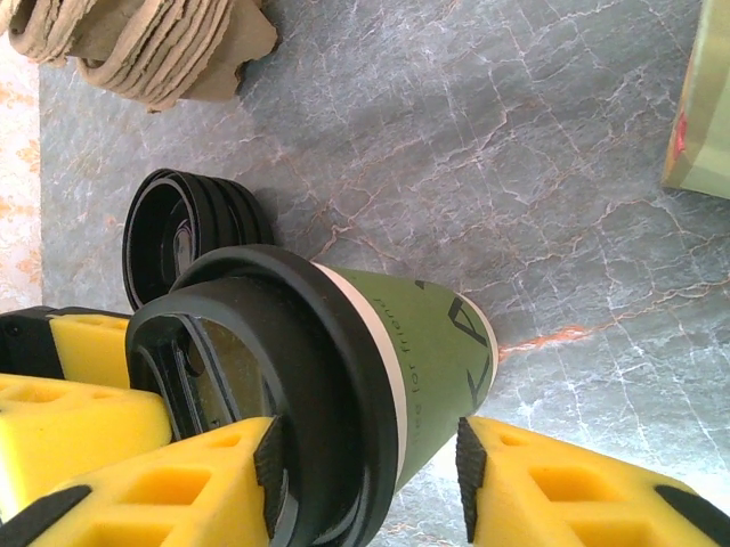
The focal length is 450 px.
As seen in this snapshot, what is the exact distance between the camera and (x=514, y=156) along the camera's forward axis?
0.19 meters

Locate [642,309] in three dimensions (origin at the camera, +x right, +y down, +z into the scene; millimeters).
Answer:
(100, 14, 161)

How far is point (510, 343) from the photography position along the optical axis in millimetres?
190

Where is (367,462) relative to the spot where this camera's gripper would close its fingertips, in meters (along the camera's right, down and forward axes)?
(-0.001, 0.006, 0.003)

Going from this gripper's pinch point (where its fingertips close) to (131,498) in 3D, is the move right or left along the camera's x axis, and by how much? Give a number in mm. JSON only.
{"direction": "left", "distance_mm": 34}

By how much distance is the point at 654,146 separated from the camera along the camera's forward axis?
0.522 feet

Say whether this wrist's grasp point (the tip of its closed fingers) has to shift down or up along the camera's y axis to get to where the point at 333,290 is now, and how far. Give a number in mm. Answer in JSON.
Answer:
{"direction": "up", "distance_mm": 30}

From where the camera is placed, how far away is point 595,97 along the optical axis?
170 millimetres

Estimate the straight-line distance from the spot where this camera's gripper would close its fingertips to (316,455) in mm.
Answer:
12

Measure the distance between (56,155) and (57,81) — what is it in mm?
80

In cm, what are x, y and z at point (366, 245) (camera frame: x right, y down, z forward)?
(-0.2, -1.3, 23.5)

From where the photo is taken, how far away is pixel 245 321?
0.315ft

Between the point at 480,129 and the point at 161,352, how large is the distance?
0.16m

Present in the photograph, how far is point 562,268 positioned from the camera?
0.18 metres

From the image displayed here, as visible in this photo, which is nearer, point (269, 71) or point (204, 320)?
point (204, 320)

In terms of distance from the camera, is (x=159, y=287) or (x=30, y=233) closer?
(x=159, y=287)

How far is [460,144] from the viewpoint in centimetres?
20.3

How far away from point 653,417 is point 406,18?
20.6 cm

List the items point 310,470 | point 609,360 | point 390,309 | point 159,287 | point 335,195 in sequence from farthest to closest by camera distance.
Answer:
point 159,287 > point 335,195 > point 609,360 > point 390,309 > point 310,470

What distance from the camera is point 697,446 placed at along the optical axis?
15.2cm

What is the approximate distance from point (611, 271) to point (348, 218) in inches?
5.13

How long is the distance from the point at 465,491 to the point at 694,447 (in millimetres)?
115

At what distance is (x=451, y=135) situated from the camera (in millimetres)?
206

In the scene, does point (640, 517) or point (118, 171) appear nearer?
point (640, 517)

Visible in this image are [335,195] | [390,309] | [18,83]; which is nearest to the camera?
[390,309]

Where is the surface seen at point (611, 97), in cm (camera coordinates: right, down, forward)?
(9.2, -6.5, 16.7)

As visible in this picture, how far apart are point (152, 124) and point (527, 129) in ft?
1.01
